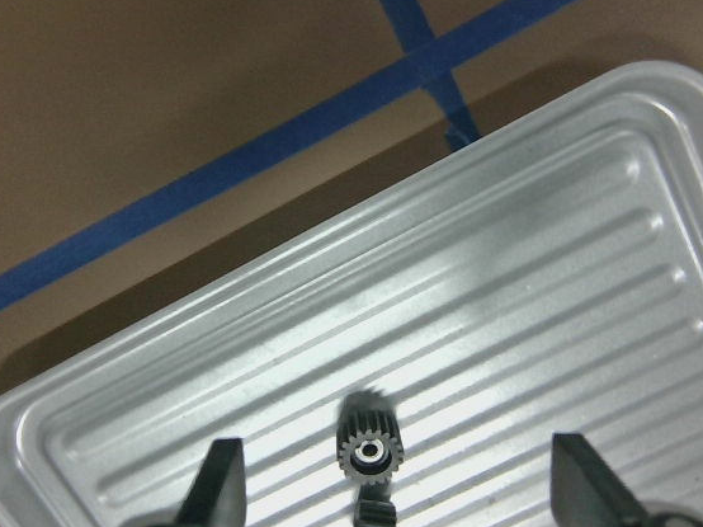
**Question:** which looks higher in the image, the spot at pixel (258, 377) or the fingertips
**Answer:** the spot at pixel (258, 377)

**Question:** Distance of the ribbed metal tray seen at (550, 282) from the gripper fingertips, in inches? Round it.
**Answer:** approx. 3 inches

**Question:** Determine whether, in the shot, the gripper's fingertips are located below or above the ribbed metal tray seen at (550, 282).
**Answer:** below

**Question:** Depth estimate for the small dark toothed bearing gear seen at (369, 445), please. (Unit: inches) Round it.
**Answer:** approx. 8 inches

